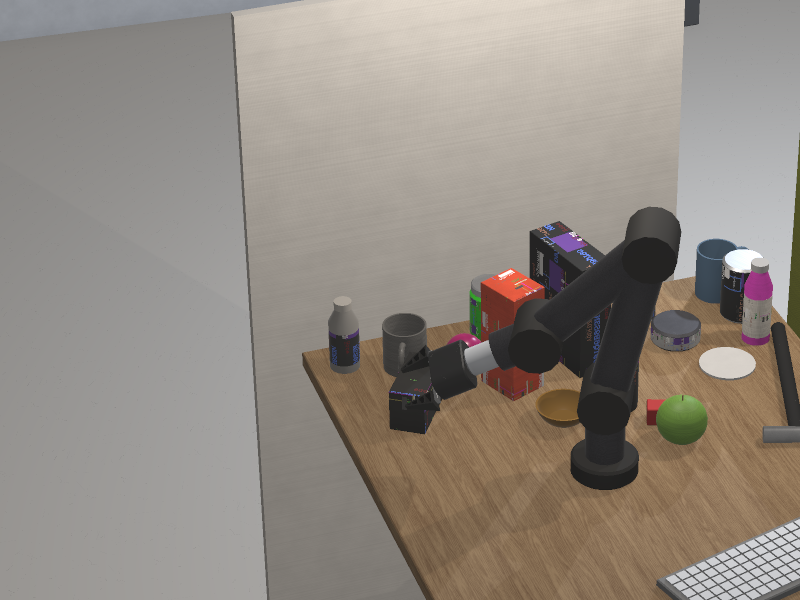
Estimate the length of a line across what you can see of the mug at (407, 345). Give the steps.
True size ≈ 7.2 cm
Edges: (383, 345), (426, 345)
Apparent size = 426 - 383 = 43 px
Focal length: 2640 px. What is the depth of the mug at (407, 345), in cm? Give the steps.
Depth = focal length * true size / apparent size = 2640 * 7.2 / 43 = 442.0 cm
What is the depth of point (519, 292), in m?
4.278
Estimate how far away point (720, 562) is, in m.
3.962
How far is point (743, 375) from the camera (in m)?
4.404
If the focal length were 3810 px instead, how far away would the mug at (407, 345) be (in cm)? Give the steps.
Depth = focal length * true size / apparent size = 3810 * 7.2 / 43 = 638.0 cm
